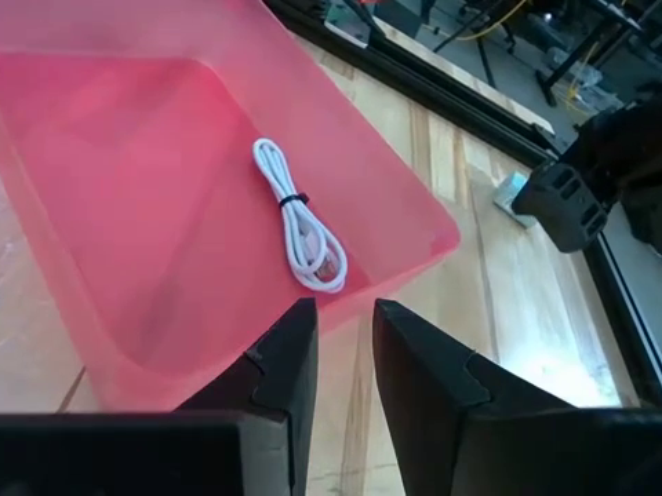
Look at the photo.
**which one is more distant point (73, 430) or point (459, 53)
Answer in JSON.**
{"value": "point (459, 53)"}

